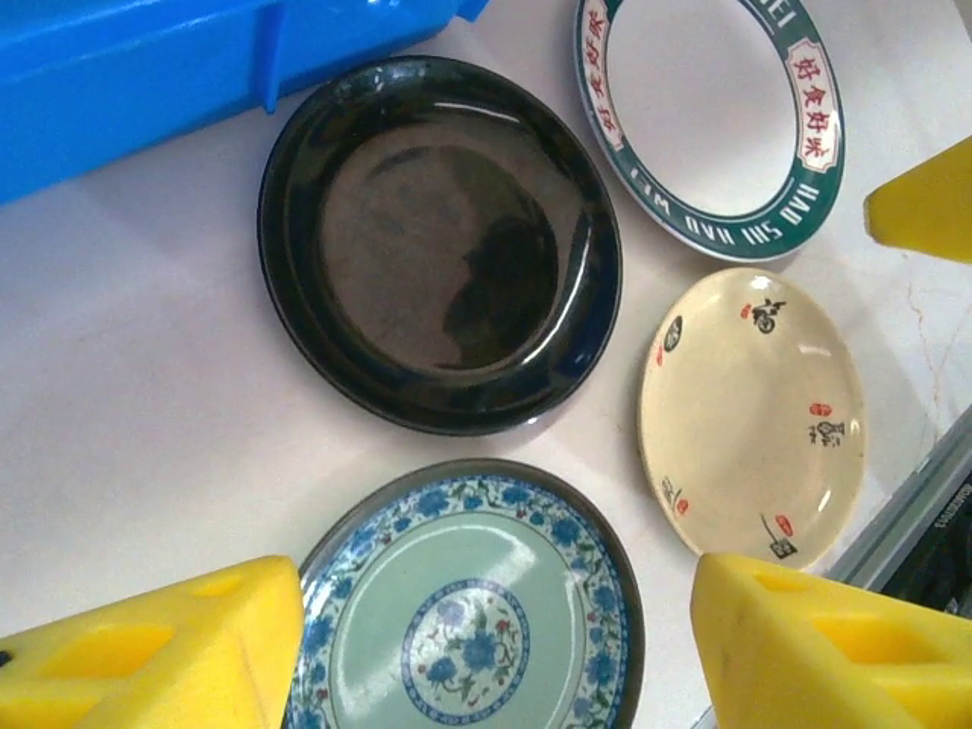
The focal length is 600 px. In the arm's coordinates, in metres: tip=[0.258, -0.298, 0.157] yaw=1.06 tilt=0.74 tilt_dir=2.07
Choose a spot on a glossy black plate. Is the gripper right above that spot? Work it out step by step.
Glossy black plate: pixel (441, 243)
Where the gripper would land: (339, 518)
Error right in the image ≈ 0.038 m
Error up in the image ≈ 0.105 m
Image right, in the arm's axes = (cos(yaw), sin(yaw)) = (cos(1.06), sin(1.06)) = (0.489, 0.872)
Image up, in the arm's axes = (-sin(yaw), cos(yaw)) = (-0.872, 0.489)
Move = error right · image right + error up · image up = 0.038 · (0.489, 0.872) + 0.105 · (-0.872, 0.489) = (-0.073, 0.084) m
Target = tip + move = (0.258, -0.298) + (-0.073, 0.084) = (0.185, -0.214) m
Length of the move = √((-0.073)² + 0.084²) = 0.111 m
Lined up (within 0.02 m)? 0.111 ≥ 0.02, so no
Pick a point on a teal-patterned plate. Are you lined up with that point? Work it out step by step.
Teal-patterned plate: pixel (471, 606)
Where the gripper would land: (339, 518)
Error right in the image ≈ 0.055 m
Error up in the image ≈ -0.038 m
Image right, in the arm's axes = (cos(yaw), sin(yaw)) = (cos(1.06), sin(1.06)) = (0.489, 0.872)
Image up, in the arm's axes = (-sin(yaw), cos(yaw)) = (-0.872, 0.489)
Move = error right · image right + error up · image up = 0.055 · (0.489, 0.872) + (-0.038) · (-0.872, 0.489) = (0.060, 0.029) m
Target = tip + move = (0.258, -0.298) + (0.060, 0.029) = (0.318, -0.269) m
Length of the move = √(0.060² + 0.029²) = 0.067 m
Lined up (within 0.02 m)? 0.067 ≥ 0.02, so no
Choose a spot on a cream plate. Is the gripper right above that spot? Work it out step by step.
Cream plate: pixel (752, 410)
Where the gripper would land: (339, 518)
Error right in the image ≈ 0.210 m
Error up in the image ≈ 0.041 m
Image right, in the arm's axes = (cos(yaw), sin(yaw)) = (cos(1.06), sin(1.06)) = (0.489, 0.872)
Image up, in the arm's axes = (-sin(yaw), cos(yaw)) = (-0.872, 0.489)
Move = error right · image right + error up · image up = 0.210 · (0.489, 0.872) + 0.041 · (-0.872, 0.489) = (0.067, 0.203) m
Target = tip + move = (0.258, -0.298) + (0.067, 0.203) = (0.325, -0.095) m
Length of the move = √(0.067² + 0.203²) = 0.214 m
Lined up (within 0.02 m)? 0.214 ≥ 0.02, so no
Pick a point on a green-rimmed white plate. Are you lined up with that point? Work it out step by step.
Green-rimmed white plate: pixel (714, 116)
Where the gripper would land: (339, 518)
Error right in the image ≈ 0.191 m
Error up in the image ≈ 0.195 m
Image right, in the arm's axes = (cos(yaw), sin(yaw)) = (cos(1.06), sin(1.06)) = (0.489, 0.872)
Image up, in the arm's axes = (-sin(yaw), cos(yaw)) = (-0.872, 0.489)
Move = error right · image right + error up · image up = 0.191 · (0.489, 0.872) + 0.195 · (-0.872, 0.489) = (-0.077, 0.262) m
Target = tip + move = (0.258, -0.298) + (-0.077, 0.262) = (0.181, -0.036) m
Length of the move = √((-0.077)² + 0.262²) = 0.273 m
Lined up (within 0.02 m)? 0.273 ≥ 0.02, so no
